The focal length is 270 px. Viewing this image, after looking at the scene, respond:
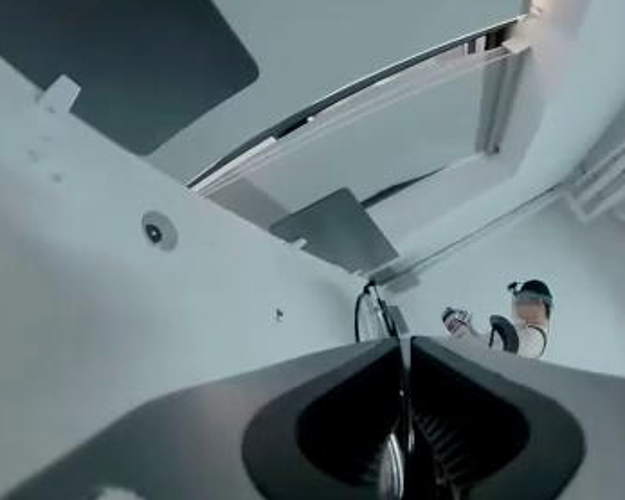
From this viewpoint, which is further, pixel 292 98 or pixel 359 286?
pixel 359 286

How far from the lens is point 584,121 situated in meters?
0.822

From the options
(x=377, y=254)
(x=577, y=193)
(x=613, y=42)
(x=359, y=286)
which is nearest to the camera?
(x=613, y=42)

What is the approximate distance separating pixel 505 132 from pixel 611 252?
2.094 meters

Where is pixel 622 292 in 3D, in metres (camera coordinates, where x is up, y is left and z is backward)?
(-0.545, -2.799, -1.489)

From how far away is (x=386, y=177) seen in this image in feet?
3.897

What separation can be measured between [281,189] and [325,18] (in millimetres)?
657

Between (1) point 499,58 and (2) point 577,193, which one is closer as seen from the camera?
(1) point 499,58

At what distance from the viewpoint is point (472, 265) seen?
227.8cm

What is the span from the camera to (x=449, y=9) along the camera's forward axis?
436mm

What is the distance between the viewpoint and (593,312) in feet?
5.357

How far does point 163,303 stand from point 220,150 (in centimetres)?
45.9

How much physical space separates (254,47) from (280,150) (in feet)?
1.272

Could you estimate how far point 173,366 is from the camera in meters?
0.353

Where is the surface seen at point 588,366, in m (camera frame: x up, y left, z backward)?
(-1.219, -2.375, -1.597)

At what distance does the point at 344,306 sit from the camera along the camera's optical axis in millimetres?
1060

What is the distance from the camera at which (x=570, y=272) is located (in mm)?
1794

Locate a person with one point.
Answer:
(526,315)
